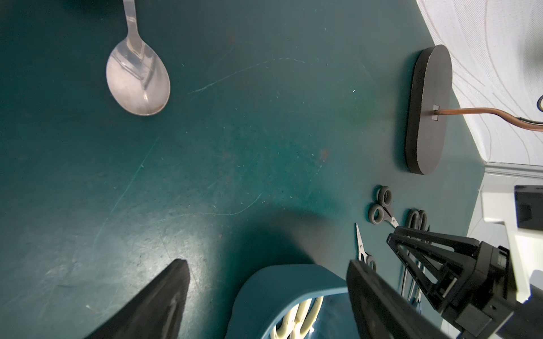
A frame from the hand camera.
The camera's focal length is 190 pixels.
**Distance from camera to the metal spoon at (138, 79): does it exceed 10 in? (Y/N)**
N

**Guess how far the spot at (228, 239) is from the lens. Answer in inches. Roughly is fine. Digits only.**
7

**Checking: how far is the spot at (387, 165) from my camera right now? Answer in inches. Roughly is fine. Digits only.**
13

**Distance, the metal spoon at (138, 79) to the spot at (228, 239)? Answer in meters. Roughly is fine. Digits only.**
0.14

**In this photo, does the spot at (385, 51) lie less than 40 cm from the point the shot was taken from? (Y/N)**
Y

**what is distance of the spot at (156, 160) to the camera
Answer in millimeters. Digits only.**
149

